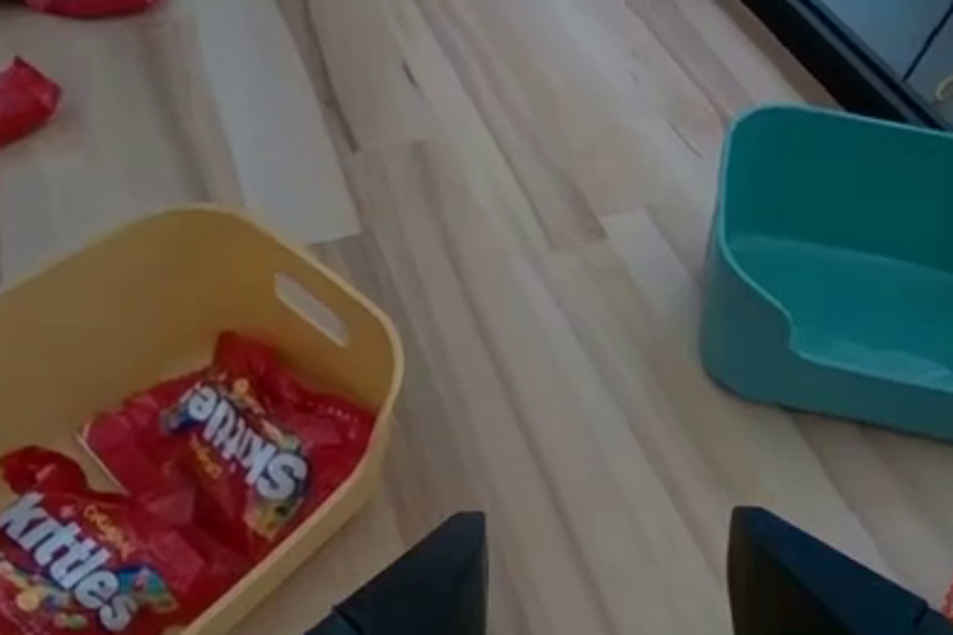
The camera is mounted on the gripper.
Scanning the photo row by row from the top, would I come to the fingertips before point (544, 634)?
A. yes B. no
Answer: A
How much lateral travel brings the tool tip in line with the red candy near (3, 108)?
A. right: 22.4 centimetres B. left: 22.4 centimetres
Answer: B
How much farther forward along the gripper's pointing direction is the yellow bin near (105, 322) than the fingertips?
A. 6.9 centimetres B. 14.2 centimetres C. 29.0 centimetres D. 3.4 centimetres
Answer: B
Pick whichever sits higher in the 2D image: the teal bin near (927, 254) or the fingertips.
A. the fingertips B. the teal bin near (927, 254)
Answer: B
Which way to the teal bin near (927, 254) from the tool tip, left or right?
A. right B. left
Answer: A
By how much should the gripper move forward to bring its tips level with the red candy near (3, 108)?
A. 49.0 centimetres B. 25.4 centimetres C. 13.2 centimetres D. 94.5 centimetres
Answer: B
